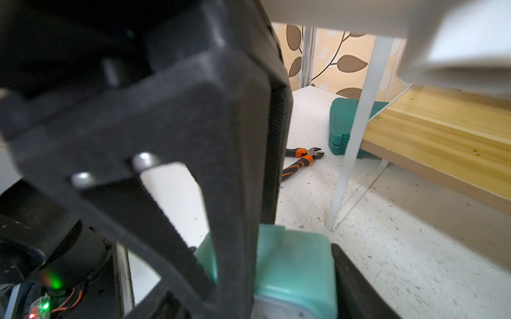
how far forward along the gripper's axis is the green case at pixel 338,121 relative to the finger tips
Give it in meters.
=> 0.347
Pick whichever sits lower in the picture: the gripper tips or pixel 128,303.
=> pixel 128,303
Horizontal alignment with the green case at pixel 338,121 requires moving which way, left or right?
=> right
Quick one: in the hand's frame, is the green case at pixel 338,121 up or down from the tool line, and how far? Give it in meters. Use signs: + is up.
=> -0.031
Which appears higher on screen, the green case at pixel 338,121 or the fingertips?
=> the green case at pixel 338,121
